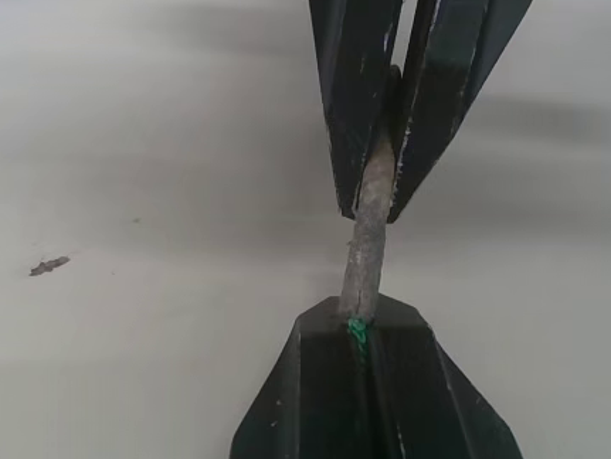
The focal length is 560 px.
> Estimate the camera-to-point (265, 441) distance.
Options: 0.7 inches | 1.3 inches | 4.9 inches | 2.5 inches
2.5 inches
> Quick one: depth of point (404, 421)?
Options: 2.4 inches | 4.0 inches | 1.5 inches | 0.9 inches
2.4 inches
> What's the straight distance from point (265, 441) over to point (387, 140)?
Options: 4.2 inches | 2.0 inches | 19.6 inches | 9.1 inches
2.0 inches
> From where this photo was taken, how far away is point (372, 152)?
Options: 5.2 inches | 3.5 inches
3.5 inches
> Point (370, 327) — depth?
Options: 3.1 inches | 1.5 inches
3.1 inches
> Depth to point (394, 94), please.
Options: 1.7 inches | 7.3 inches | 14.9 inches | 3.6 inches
3.6 inches
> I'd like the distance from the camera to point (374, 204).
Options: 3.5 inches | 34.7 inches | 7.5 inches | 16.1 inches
3.5 inches
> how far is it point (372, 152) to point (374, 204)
0.3 inches
